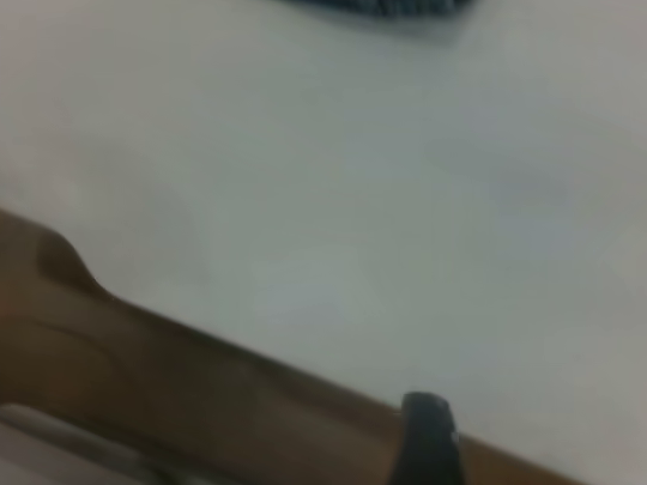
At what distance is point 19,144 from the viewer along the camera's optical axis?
0.472 metres

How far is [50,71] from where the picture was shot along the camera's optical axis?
479 millimetres

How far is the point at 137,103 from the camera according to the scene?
466 mm

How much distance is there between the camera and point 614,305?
404 millimetres

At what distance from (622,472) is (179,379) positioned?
0.244 meters

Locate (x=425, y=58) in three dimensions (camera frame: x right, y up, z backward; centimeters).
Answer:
(6.3, 11.4, -44.9)

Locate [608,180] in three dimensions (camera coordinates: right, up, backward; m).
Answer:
(0.164, 0.036, -0.421)

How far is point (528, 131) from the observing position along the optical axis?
17.03 inches

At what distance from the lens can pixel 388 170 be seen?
1.431 ft

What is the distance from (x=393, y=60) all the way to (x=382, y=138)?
0.166 feet

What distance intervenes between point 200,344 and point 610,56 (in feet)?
0.975

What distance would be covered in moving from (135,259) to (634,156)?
0.992 feet

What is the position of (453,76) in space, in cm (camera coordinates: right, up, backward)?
(7.9, 10.2, -44.4)

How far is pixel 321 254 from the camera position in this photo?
1.432ft

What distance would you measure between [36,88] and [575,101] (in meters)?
0.338

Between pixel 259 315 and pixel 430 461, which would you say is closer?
pixel 430 461

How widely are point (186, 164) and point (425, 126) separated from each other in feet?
0.490

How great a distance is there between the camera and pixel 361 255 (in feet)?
1.410

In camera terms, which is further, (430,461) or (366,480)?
(366,480)

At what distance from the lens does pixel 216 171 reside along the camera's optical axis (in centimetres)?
45.0

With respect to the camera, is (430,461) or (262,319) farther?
(262,319)
